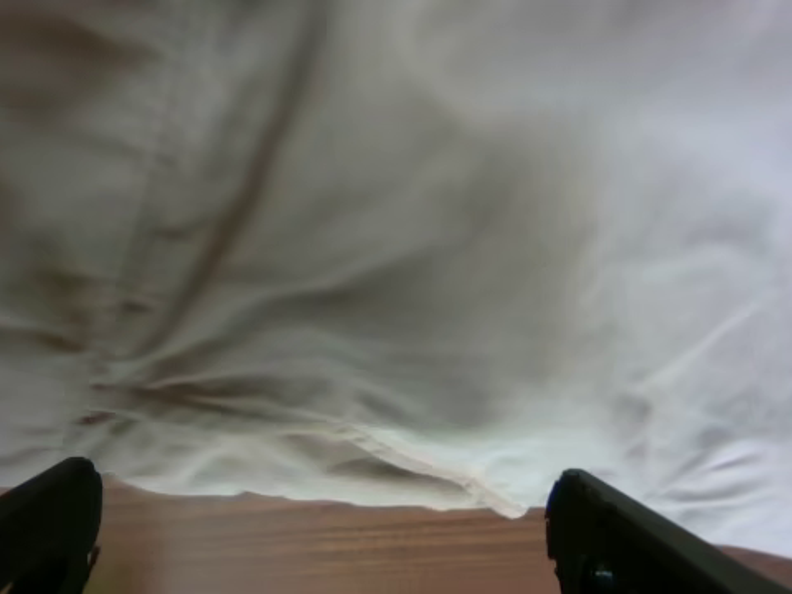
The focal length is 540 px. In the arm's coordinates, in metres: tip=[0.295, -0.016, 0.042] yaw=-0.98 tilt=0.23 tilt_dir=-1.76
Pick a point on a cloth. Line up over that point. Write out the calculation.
Cloth: at (386, 253)
Spot straight below the gripper: (292, 310)
Error right in the image ≈ 0.024 m
Error up in the image ≈ 0.015 m
Image right, in the arm's axes = (cos(yaw), sin(yaw)) = (cos(-0.98), sin(-0.98)) = (0.557, -0.830)
Image up, in the arm's axes = (-sin(yaw), cos(yaw)) = (0.830, 0.557)
Move = error right * image right + error up * image up = 0.024 * (0.557, -0.830) + 0.015 * (0.830, 0.557) = (0.026, -0.012) m
Goal = tip + move = (0.295, -0.016) + (0.026, -0.012) = (0.321, -0.028) m
Distance to move = sqrt(0.026^2 + (-0.012)^2) = 0.029 m
Lined up to begin with (within 0.02 m)? 0.029 >= 0.02, so no
